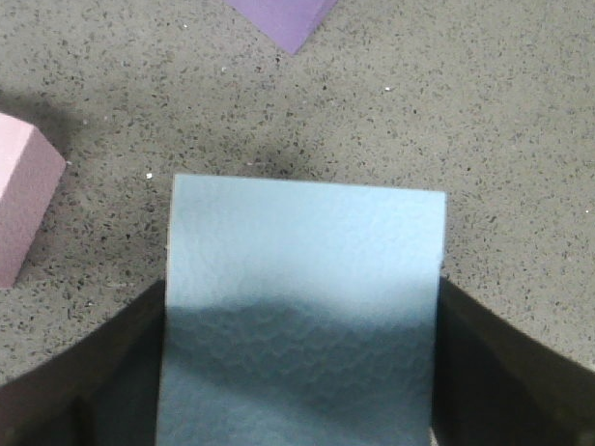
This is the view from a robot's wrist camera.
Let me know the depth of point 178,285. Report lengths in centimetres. About 9.9 cm
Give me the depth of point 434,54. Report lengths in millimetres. About 278 mm
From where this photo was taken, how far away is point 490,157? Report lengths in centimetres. About 28.0 cm
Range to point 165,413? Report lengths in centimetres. About 9.9 cm
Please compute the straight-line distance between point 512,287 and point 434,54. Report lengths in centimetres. About 14.3 cm
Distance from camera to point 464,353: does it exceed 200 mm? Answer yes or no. No
